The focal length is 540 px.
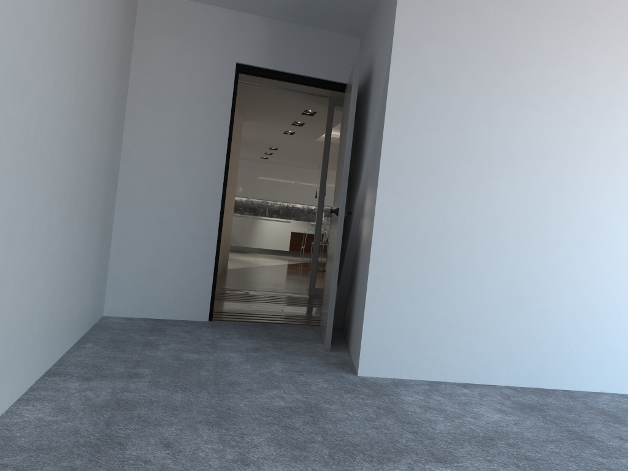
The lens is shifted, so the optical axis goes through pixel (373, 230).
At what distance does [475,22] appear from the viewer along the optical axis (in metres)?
3.24

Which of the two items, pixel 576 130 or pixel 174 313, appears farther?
pixel 174 313

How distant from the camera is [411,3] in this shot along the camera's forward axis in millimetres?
3180

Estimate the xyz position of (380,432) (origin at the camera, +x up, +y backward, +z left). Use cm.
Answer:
(-85, -228, -3)

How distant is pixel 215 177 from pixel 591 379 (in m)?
3.09

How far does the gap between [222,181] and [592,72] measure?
111 inches

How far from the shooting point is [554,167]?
332 cm

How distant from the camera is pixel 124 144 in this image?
4.10m

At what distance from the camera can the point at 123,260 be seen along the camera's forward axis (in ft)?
13.5

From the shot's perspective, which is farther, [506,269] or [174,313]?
[174,313]

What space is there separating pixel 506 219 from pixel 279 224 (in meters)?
11.9

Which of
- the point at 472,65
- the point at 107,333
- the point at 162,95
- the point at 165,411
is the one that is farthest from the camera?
the point at 162,95

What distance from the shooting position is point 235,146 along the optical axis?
8401mm

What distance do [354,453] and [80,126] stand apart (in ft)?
6.92

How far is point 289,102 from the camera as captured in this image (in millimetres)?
7346

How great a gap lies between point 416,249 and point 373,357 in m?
0.68

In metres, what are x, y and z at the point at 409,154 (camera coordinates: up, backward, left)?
(0.45, -3.18, -0.22)

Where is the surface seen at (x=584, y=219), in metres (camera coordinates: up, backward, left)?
(0.06, -3.35, -1.31)

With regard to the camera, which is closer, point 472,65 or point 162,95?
point 472,65

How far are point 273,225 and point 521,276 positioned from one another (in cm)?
1192

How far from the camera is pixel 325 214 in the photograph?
6.83 m

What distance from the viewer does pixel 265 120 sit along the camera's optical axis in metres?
8.80

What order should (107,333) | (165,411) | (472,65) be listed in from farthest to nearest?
(107,333), (472,65), (165,411)
